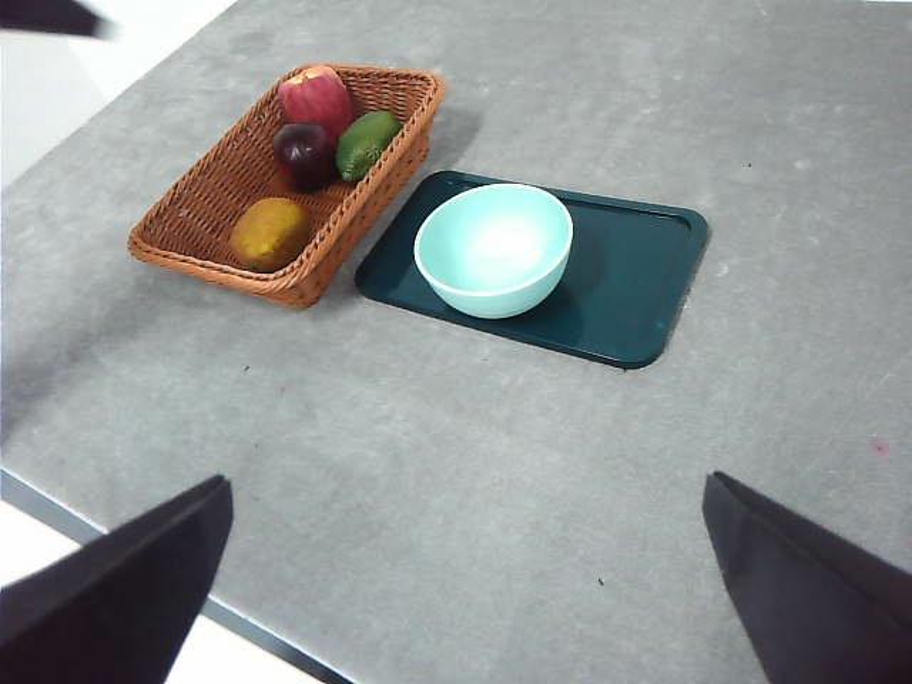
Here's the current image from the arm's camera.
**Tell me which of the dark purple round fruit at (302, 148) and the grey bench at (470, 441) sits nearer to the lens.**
The grey bench

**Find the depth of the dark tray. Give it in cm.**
49.8 cm

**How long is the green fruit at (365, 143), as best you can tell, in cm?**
7.4 cm

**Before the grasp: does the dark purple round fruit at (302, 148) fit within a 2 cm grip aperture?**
No

